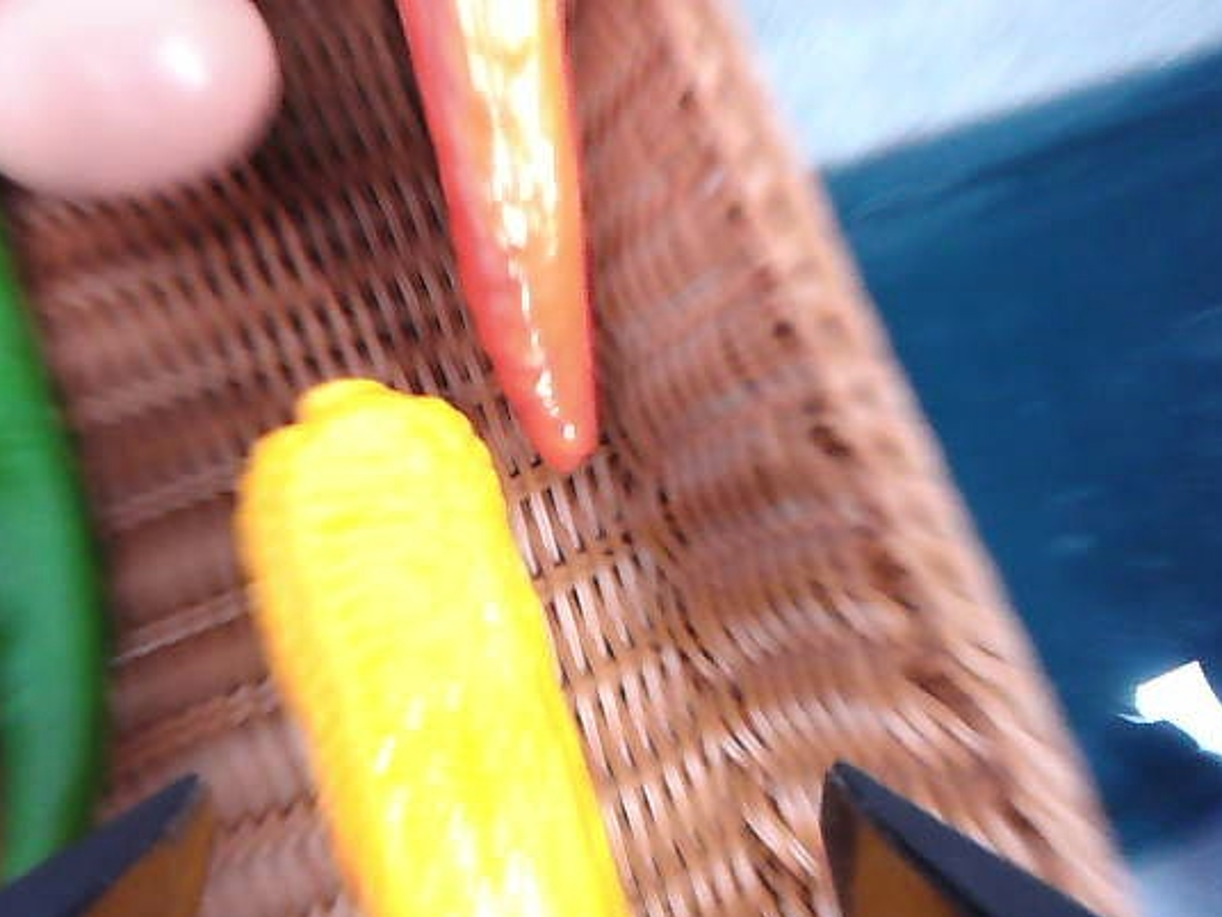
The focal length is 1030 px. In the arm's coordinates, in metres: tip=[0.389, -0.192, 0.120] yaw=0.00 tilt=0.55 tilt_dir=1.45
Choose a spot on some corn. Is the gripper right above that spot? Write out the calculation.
Corn: at (438, 751)
Spot straight below the gripper: (508, 785)
Gap right in the picture ≈ -0.011 m
Gap up in the picture ≈ 0.005 m
Picture right, in the arm's axes = (cos(yaw), sin(yaw)) = (cos(0.00), sin(0.00)) = (1.000, 0.000)
Picture up, in the arm's axes = (-sin(yaw), cos(yaw)) = (0.000, 1.000)
Move = gap right * picture right + gap up * picture up = -0.011 * (1.000, 0.000) + 0.005 * (0.000, 1.000) = (-0.011, 0.005) m
New position = tip + move = (0.389, -0.192) + (-0.011, 0.005) = (0.378, -0.187) m
Length of the move = sqrt((-0.011)^2 + 0.005^2) = 0.012 m
Lined up (within 0.02 m)? 0.012 < 0.02, so yes
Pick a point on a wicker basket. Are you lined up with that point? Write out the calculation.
Wicker basket: at (755, 594)
Spot straight below the gripper: (508, 785)
Gap right in the picture ≈ 0.049 m
Gap up in the picture ≈ 0.034 m
Picture right, in the arm's axes = (cos(yaw), sin(yaw)) = (cos(0.00), sin(0.00)) = (1.000, 0.000)
Picture up, in the arm's axes = (-sin(yaw), cos(yaw)) = (0.000, 1.000)
Move = gap right * picture right + gap up * picture up = 0.049 * (1.000, 0.000) + 0.034 * (0.000, 1.000) = (0.049, 0.034) m
New position = tip + move = (0.389, -0.192) + (0.049, 0.034) = (0.438, -0.158) m
Length of the move = sqrt(0.049^2 + 0.034^2) = 0.060 m
Lined up (within 0.02 m)? 0.060 >= 0.02, so no
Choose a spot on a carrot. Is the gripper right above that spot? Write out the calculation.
Carrot: at (504, 206)
Spot straight below the gripper: (508, 785)
Gap right in the picture ≈ 0.000 m
Gap up in the picture ≈ 0.104 m
Picture right, in the arm's axes = (cos(yaw), sin(yaw)) = (cos(0.00), sin(0.00)) = (1.000, 0.000)
Picture up, in the arm's axes = (-sin(yaw), cos(yaw)) = (0.000, 1.000)
Move = gap right * picture right + gap up * picture up = 0.000 * (1.000, 0.000) + 0.104 * (0.000, 1.000) = (0.000, 0.104) m
New position = tip + move = (0.389, -0.192) + (0.000, 0.104) = (0.389, -0.088) m
Length of the move = sqrt(0.000^2 + 0.104^2) = 0.104 m
Lined up (within 0.02 m)? 0.104 >= 0.02, so no
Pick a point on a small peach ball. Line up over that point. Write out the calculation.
Small peach ball: at (108, 85)
Spot straight below the gripper: (508, 785)
Gap right in the picture ≈ -0.072 m
Gap up in the picture ≈ 0.124 m
Picture right, in the arm's axes = (cos(yaw), sin(yaw)) = (cos(0.00), sin(0.00)) = (1.000, 0.000)
Picture up, in the arm's axes = (-sin(yaw), cos(yaw)) = (0.000, 1.000)
Move = gap right * picture right + gap up * picture up = -0.072 * (1.000, 0.000) + 0.124 * (0.000, 1.000) = (-0.072, 0.124) m
New position = tip + move = (0.389, -0.192) + (-0.072, 0.124) = (0.317, -0.068) m
Length of the move = sqrt((-0.072)^2 + 0.124^2) = 0.143 m
Already lined up (within 0.02 m)? 0.143 >= 0.02, so no
